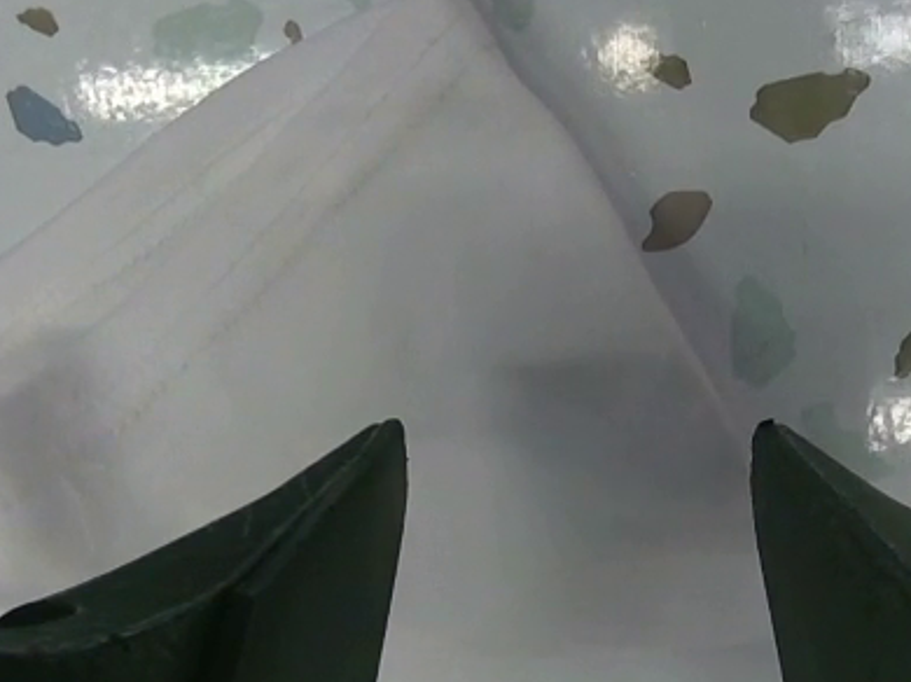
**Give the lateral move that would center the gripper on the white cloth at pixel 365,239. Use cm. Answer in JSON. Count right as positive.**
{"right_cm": -4}

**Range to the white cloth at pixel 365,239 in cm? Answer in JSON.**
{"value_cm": 17}

